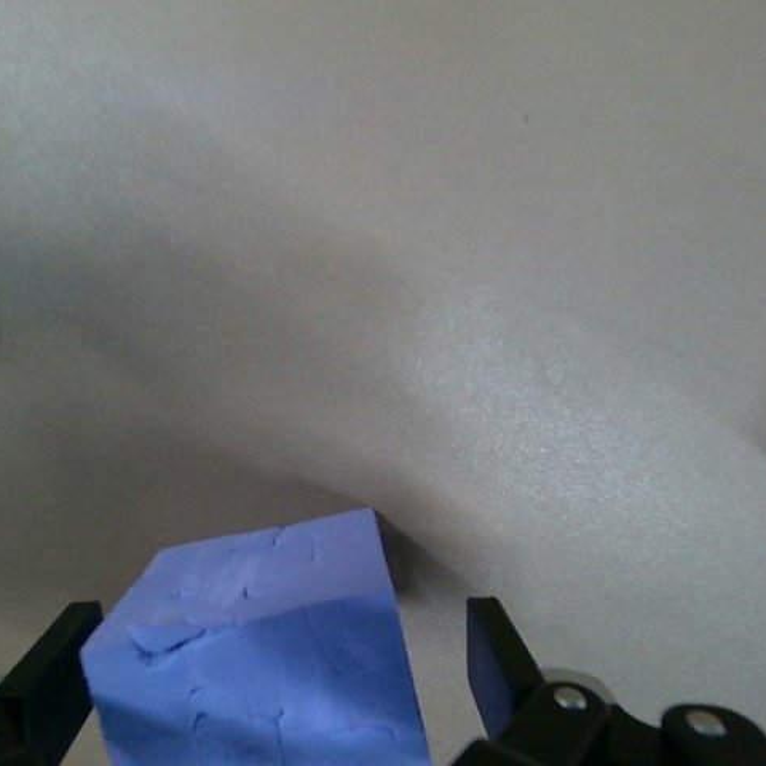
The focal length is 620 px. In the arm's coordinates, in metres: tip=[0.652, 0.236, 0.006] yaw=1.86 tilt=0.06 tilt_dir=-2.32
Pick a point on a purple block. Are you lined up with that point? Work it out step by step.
Purple block: pixel (254, 647)
Spot straight below the gripper: (287, 610)
Error right in the picture ~ -0.001 m
Error up in the picture ~ 0.015 m (as if seen from straight overhead; perspective puts the point's pixel below the landing spot)
Picture right, in the arm's axes = (cos(yaw), sin(yaw)) = (cos(1.86), sin(1.86)) = (-0.285, 0.958)
Picture up, in the arm's axes = (-sin(yaw), cos(yaw)) = (-0.958, -0.285)
Move = error right * picture right + error up * picture up = -0.001 * (-0.285, 0.958) + 0.015 * (-0.958, -0.285) = (-0.014, -0.005) m
Target = tip + move = (0.652, 0.236) + (-0.014, -0.005) = (0.638, 0.231) m
Distance to move = sqrt((-0.014)**2 + (-0.005)**2) = 0.015 m
Lined up (within 0.02 m)? 0.015 < 0.02, so yes
